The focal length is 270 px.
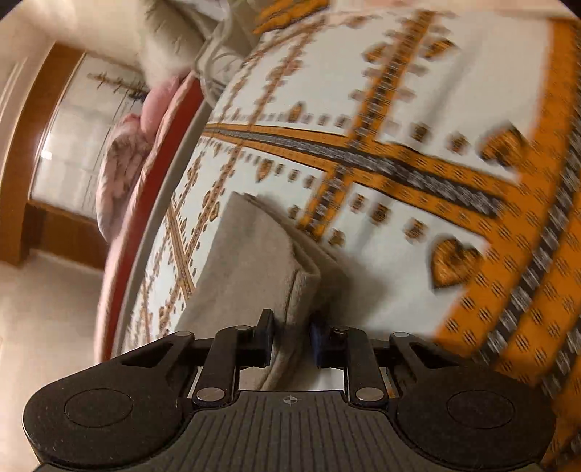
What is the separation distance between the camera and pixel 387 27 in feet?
0.55

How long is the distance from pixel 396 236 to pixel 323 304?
0.05 m

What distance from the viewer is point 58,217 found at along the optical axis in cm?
303.2

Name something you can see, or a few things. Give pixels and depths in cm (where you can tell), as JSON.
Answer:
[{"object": "bedspread", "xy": [417, 109], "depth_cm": 13.0}, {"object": "pants", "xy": [251, 269]}]

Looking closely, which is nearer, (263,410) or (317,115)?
(263,410)

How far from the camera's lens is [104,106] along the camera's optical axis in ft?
8.52

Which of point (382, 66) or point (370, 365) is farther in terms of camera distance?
point (382, 66)

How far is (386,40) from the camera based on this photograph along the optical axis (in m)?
0.16

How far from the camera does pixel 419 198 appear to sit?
0.12 meters

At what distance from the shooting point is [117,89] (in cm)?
256.2

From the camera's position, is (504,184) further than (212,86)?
No

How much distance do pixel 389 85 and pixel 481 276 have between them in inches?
5.45

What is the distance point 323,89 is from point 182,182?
432mm

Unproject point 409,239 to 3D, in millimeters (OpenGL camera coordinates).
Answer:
(56, 5, -119)

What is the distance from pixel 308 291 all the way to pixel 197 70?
3.732 ft

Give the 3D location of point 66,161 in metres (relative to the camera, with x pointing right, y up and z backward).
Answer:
(-3.100, 1.239, -2.637)

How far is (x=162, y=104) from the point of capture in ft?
3.45

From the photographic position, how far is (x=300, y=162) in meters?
0.20
